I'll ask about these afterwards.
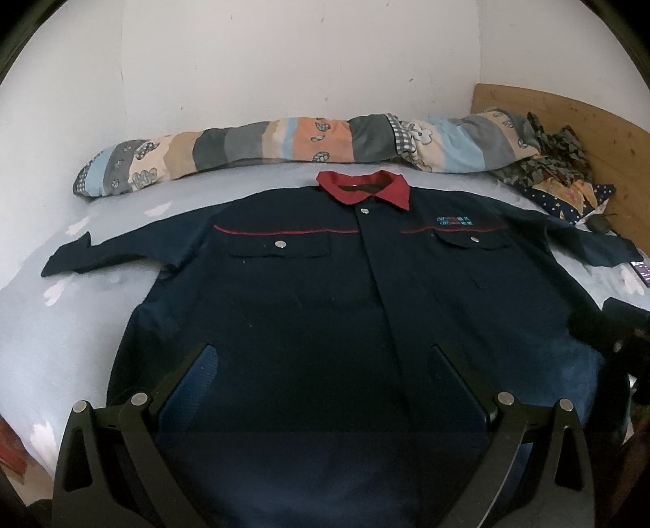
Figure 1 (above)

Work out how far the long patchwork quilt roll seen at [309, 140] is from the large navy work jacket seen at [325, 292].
553 mm

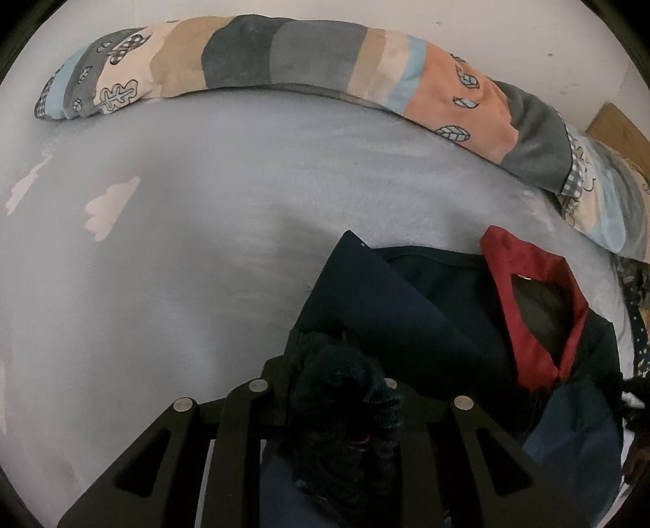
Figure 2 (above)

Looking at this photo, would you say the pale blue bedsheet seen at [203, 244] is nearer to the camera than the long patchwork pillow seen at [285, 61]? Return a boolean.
true

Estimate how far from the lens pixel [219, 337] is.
151 mm

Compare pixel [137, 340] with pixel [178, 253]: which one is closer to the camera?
pixel [137, 340]

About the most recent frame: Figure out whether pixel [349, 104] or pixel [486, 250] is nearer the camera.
pixel [486, 250]

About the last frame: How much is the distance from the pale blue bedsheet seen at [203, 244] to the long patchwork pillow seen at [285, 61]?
273 mm

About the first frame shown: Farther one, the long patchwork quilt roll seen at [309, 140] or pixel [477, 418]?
the long patchwork quilt roll seen at [309, 140]

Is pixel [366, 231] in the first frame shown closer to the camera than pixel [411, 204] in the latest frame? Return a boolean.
false

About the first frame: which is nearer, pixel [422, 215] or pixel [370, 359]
pixel [370, 359]

